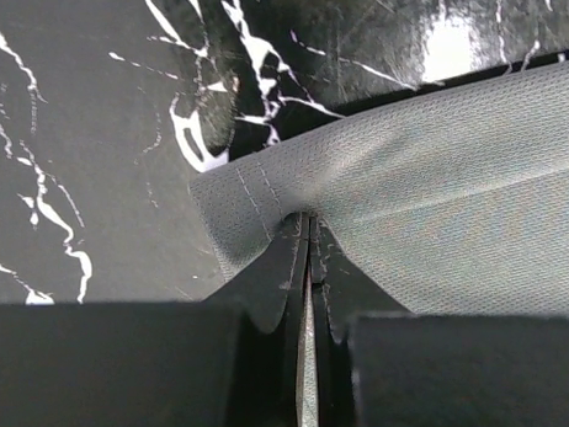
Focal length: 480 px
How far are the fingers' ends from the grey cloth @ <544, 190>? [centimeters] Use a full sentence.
From the fingertips, the distance to the grey cloth @ <544, 190> comes to 7.3 cm.
